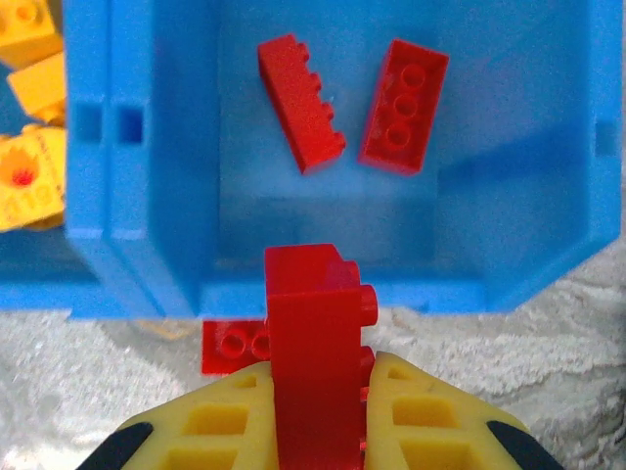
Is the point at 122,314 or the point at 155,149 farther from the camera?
the point at 122,314

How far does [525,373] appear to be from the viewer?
0.769ft

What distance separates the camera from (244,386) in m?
0.08

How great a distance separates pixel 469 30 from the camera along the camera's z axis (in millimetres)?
184

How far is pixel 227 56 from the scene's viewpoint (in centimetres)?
21.2

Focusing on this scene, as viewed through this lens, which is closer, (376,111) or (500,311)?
(500,311)

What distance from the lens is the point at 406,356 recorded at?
227 millimetres

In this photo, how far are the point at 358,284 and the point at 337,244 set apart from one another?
0.481 feet

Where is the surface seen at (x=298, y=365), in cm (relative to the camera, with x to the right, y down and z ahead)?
(-0.3, 2.6, 7.6)

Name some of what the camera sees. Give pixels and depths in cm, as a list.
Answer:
- blue bin (146,196): 10.4 cm
- red brick (315,308): 7.2 cm

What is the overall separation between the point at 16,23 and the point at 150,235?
14.0 centimetres

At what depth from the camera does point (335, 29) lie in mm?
218

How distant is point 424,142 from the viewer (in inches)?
7.94

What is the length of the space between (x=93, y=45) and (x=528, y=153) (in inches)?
5.79

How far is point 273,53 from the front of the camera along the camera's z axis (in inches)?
7.29

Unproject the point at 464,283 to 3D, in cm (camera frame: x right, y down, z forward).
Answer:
(6.7, 2.1, 17.0)

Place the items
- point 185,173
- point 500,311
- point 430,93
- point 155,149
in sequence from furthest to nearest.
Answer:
point 430,93
point 500,311
point 185,173
point 155,149

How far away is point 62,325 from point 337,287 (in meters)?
0.20
